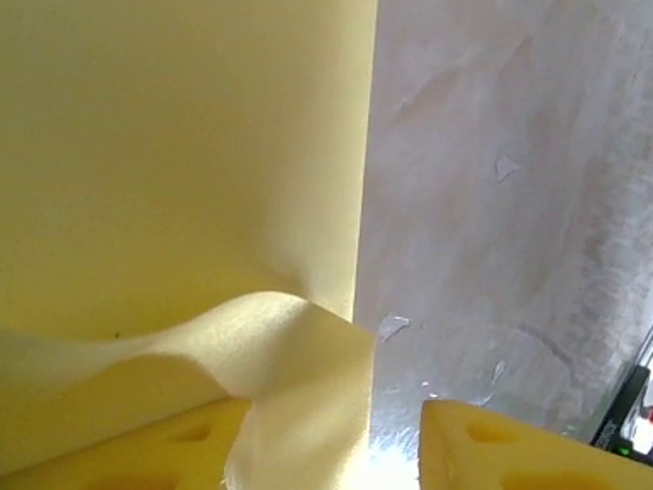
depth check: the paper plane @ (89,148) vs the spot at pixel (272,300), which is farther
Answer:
spot at pixel (272,300)
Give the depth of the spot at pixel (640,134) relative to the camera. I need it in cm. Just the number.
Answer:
27.7
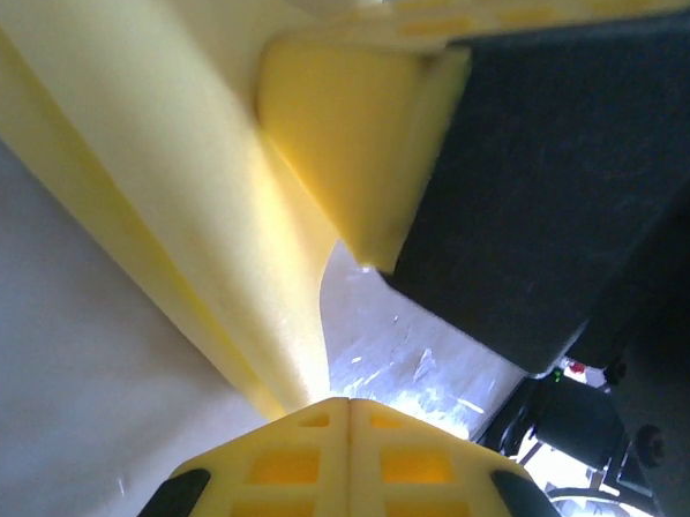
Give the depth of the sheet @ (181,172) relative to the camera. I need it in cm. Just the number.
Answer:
7.4
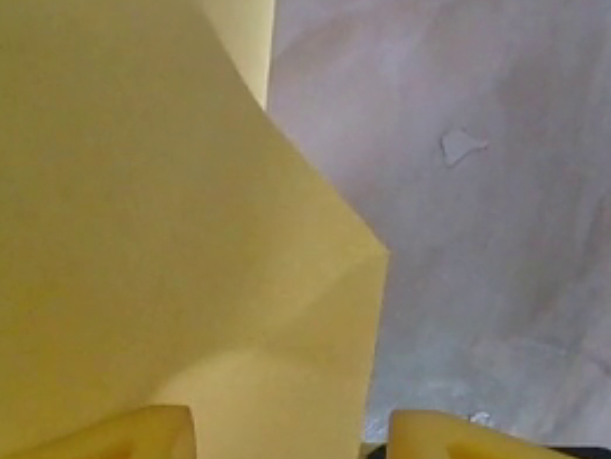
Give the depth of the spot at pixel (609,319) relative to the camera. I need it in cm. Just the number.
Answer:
25.2
